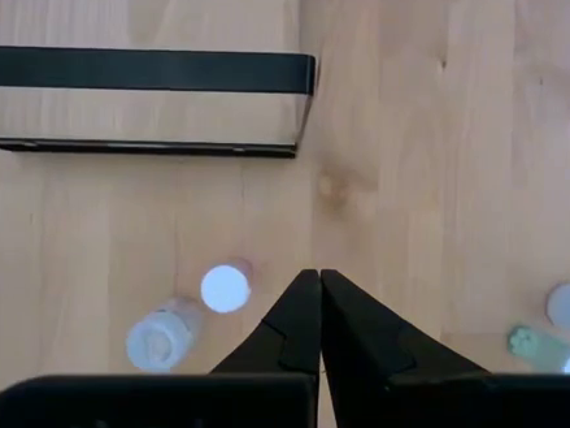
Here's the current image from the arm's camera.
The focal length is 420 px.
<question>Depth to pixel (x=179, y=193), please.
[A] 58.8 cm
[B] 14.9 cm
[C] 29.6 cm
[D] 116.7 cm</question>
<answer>C</answer>
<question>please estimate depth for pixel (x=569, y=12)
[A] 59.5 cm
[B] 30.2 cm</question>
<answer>B</answer>
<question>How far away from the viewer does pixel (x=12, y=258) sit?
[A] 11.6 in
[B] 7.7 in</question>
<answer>A</answer>
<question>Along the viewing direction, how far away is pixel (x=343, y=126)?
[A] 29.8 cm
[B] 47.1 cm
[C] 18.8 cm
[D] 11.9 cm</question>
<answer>A</answer>
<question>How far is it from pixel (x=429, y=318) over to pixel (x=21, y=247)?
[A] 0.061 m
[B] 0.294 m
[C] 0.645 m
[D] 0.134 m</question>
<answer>B</answer>
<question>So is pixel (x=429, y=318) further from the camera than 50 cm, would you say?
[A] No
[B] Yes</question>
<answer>A</answer>
